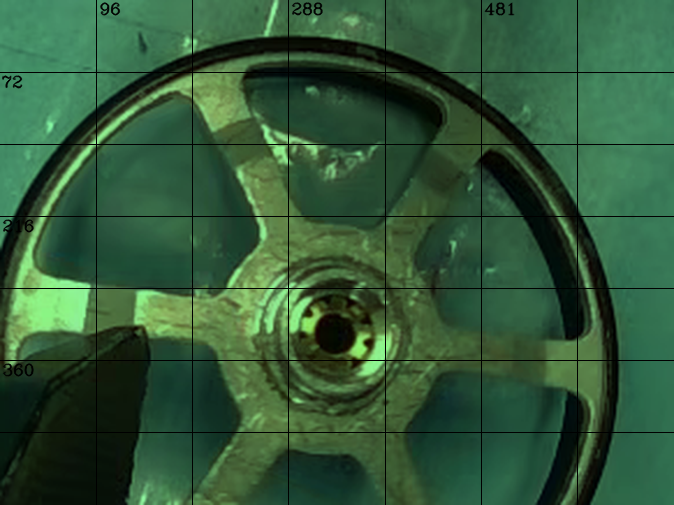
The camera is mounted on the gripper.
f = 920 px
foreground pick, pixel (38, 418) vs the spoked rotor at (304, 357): pixel (38, 418)
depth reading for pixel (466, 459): 15.0 centimetres
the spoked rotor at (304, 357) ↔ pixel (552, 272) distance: 3.9 centimetres
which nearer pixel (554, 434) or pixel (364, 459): pixel (364, 459)
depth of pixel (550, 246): 12.9 centimetres
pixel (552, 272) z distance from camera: 13.1 centimetres
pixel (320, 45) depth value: 12.7 centimetres
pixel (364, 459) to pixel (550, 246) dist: 3.9 centimetres
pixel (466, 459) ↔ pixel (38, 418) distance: 8.9 centimetres
